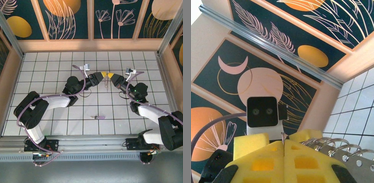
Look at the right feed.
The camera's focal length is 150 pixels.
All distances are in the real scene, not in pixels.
distance from the spot at (351, 116) to the spot at (242, 60)? No need to be exact. Reply in plain English.
Measured point to point, the spot at (351, 116) and the spot at (242, 60) are 63 centimeters apart.
Depth estimate for the spot at (251, 120), please. No need to be exact. Reply in plain English.
The range from the camera to the spot at (251, 120) is 20 centimeters.
Find the distance between the spot at (351, 116) and the camera. No need to be exact. Reply in plain English.
The camera sees the spot at (351, 116) at a depth of 59 centimeters.
Which one is closer to the lens, the spot at (357, 52) or the spot at (325, 106), in this image? Reply in plain English.
Weighing the spot at (357, 52) against the spot at (325, 106) for camera distance, the nearer is the spot at (357, 52).
Can you tell me whether the spot at (343, 40) or the spot at (242, 60) is closer to the camera? Reply in plain English.
For the spot at (343, 40) versus the spot at (242, 60), closer to the camera is the spot at (343, 40).
The spot at (357, 52) and the spot at (325, 106): distance? No need to be exact. Reply in plain English.
The Euclidean distance from the spot at (357, 52) to the spot at (325, 106) measures 34 centimeters.
